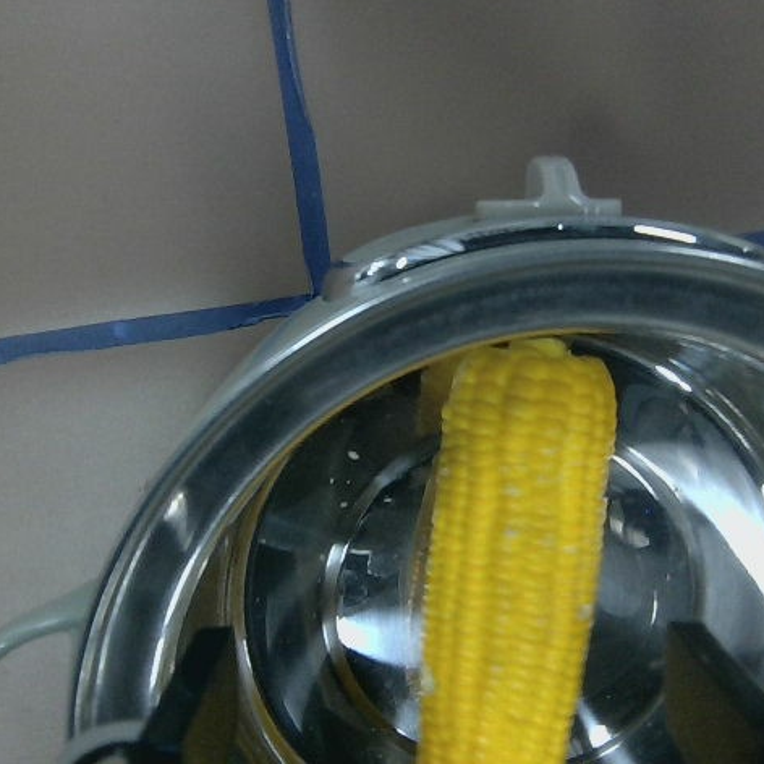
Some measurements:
[request] How far is the corn near x=528, y=441 from the tool's pointing line, up or down, in the wrist camera image? [cm]
[reply] 4.0 centimetres up
[request] How far forward, along the gripper's axis, is the corn near x=528, y=441 from the tips of the jaws? [cm]
[reply] 2.6 centimetres
[request] Which way to the corn near x=528, y=441 from the tool tip, left or right?
[reply] right
